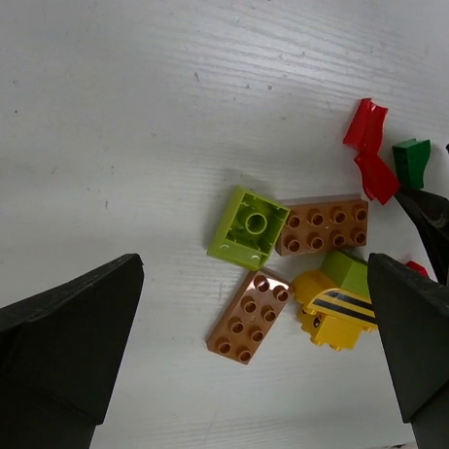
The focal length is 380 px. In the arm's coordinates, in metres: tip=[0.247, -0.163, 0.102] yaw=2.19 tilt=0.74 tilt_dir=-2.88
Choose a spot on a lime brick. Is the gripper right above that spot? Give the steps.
Lime brick: pixel (248, 225)
Spot straight below the gripper: (211, 217)
Offset right in the image ≈ 0.018 m
Offset up in the image ≈ -0.003 m
Image right, in the arm's axes = (cos(yaw), sin(yaw)) = (cos(2.19), sin(2.19)) = (-0.580, 0.814)
Image up, in the arm's axes = (-sin(yaw), cos(yaw)) = (-0.814, -0.580)
Move = offset right × image right + offset up × image up = 0.018 × (-0.580, 0.814) + (-0.003) × (-0.814, -0.580) = (-0.008, 0.016) m
Goal = tip + move = (0.247, -0.163) + (-0.008, 0.016) = (0.239, -0.147) m
Distance to move = √((-0.008)² + 0.016²) = 0.018 m
Lined up (within 0.02 m)? 0.018 < 0.02, so yes
